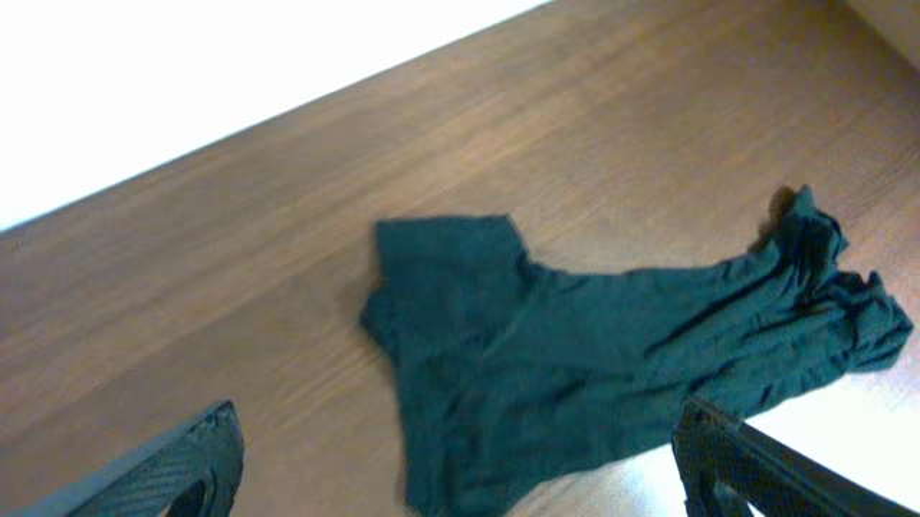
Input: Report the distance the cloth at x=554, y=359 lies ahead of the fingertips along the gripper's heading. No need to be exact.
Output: That'd be 26 centimetres.
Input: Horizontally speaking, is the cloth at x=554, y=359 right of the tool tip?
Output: yes
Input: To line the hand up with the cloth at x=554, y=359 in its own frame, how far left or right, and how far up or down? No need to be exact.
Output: It's 8 centimetres right and 18 centimetres down.
